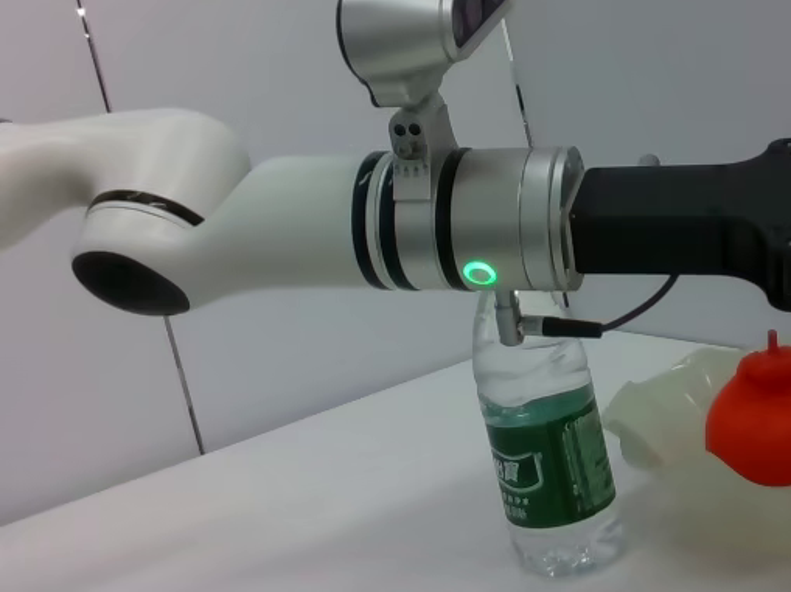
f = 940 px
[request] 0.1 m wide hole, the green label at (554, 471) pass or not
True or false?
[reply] True
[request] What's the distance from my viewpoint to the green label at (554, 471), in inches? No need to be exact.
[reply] 19 in
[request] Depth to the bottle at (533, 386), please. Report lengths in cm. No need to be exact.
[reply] 47 cm
